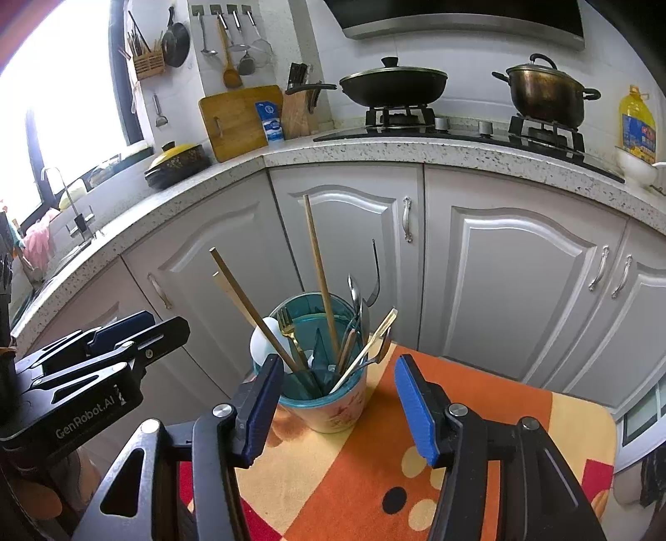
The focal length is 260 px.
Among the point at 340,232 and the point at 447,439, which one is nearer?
the point at 447,439

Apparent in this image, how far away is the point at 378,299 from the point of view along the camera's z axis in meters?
0.758

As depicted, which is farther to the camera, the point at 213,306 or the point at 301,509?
the point at 213,306

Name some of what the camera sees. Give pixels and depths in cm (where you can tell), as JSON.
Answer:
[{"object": "utensil cup", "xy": [333, 410], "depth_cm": 23.2}, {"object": "chopsticks", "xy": [319, 266]}, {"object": "tablecloth", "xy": [375, 479], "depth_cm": 24.1}]

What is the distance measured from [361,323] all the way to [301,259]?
25.15 inches

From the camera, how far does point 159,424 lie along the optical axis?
0.201 feet

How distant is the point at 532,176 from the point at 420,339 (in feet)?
1.909

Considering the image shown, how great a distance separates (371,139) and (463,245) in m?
0.301

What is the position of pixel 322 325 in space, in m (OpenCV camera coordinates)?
(-0.015, 0.036, 0.303)

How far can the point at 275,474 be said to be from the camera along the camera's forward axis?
261mm

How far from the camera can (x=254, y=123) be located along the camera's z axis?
0.808 meters

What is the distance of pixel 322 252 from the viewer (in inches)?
30.30

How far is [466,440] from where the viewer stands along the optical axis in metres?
0.061

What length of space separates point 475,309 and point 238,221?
66.5cm

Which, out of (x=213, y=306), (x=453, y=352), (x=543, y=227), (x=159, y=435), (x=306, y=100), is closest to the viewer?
(x=159, y=435)

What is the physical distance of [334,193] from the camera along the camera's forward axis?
605 millimetres

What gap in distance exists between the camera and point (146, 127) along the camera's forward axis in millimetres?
686

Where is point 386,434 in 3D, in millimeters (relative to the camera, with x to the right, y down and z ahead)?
(64, 174, 284)
